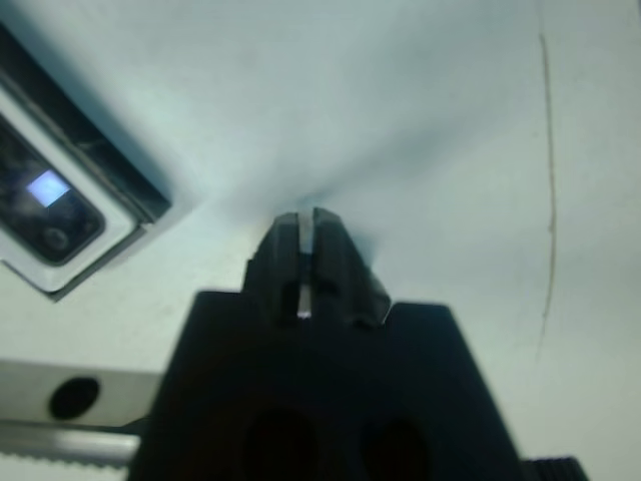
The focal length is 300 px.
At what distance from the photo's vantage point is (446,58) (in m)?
0.109

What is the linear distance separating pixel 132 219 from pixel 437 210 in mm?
122

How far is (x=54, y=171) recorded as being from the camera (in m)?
0.089

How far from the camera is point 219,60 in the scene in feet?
0.334

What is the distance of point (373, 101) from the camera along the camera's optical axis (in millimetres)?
112

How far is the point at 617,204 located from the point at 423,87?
123 mm

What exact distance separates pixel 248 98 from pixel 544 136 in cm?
12.5

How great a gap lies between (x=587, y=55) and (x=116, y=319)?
0.754 feet

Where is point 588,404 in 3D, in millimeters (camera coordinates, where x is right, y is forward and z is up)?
(212, 211, -121)

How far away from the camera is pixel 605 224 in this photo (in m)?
0.147

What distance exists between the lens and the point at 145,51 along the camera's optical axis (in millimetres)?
98

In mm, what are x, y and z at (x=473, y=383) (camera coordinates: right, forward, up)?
(26, 46, -22)

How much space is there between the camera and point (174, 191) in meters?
0.117

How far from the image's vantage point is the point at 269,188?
121mm

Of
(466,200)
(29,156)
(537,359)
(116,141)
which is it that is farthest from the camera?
(537,359)

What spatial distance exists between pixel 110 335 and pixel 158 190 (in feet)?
0.249

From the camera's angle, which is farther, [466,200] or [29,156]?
[466,200]

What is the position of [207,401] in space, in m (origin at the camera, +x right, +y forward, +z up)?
(-0.013, 0.041, -0.022)

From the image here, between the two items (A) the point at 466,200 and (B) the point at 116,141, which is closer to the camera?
(B) the point at 116,141

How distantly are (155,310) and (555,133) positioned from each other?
193 millimetres

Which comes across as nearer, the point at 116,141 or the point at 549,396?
the point at 116,141

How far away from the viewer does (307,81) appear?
0.351 feet

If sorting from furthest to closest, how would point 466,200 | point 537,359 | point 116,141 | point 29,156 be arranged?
point 537,359 > point 466,200 > point 116,141 > point 29,156
